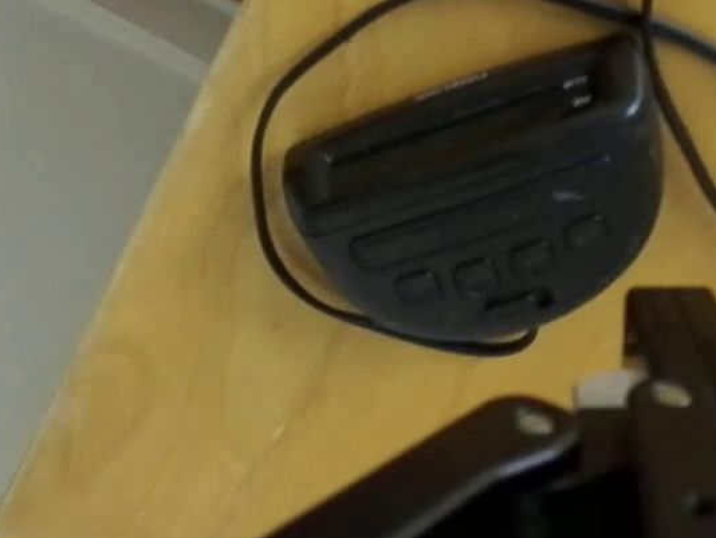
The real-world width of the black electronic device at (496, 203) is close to 3.6 in.
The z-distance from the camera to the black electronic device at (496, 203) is 9.7 in.
